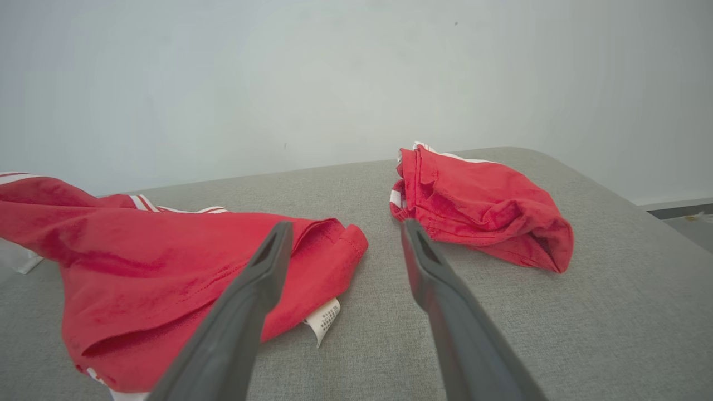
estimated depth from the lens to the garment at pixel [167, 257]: 24.1 centimeters
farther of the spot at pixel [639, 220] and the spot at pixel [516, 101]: the spot at pixel [516, 101]
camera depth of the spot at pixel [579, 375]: 16.9 centimeters
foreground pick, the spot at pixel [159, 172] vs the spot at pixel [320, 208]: the spot at pixel [320, 208]
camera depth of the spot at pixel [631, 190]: 73.7 centimeters
